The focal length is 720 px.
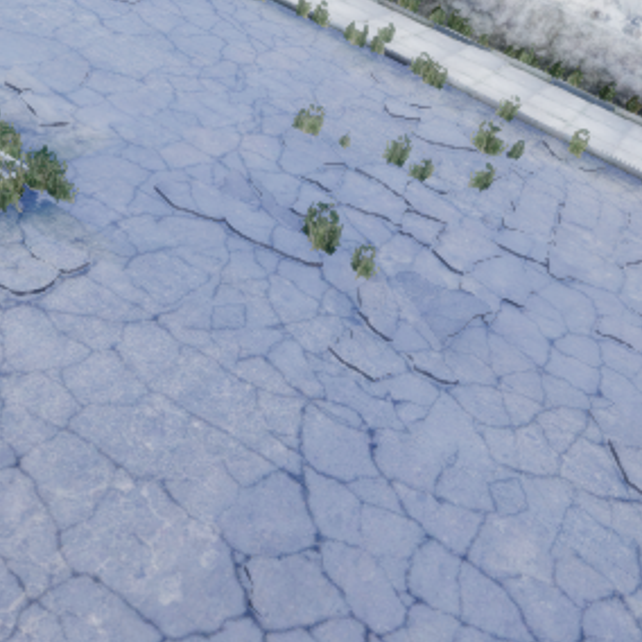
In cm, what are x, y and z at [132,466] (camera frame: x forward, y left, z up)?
(551, 145, -111)

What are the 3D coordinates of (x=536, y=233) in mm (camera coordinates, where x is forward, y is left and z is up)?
(10295, -3036, 1241)

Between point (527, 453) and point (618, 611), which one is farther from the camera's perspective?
point (527, 453)

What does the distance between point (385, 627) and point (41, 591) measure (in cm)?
234

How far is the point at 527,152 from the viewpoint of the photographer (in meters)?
12.7

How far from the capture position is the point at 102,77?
33.8ft

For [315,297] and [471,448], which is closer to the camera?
[471,448]

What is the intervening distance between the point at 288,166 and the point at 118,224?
2.92 meters

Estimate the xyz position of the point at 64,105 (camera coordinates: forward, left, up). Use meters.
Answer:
(9.39, 3.38, 2.85)

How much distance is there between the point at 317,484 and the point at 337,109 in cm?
761

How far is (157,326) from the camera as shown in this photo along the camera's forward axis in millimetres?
6748

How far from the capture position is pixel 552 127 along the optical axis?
44.5 ft

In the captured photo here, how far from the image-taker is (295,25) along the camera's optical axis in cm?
1435

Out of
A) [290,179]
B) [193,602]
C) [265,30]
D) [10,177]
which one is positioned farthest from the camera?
[265,30]

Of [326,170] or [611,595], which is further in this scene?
[326,170]

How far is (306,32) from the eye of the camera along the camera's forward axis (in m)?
14.2

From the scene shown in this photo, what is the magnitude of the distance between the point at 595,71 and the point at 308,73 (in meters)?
7.38

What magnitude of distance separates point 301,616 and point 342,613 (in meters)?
0.30

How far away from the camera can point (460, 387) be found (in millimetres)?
7334

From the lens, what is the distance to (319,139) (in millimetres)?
10617

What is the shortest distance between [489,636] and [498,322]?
13.0ft

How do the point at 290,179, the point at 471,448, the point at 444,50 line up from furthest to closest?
1. the point at 444,50
2. the point at 290,179
3. the point at 471,448

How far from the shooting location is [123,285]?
7042mm
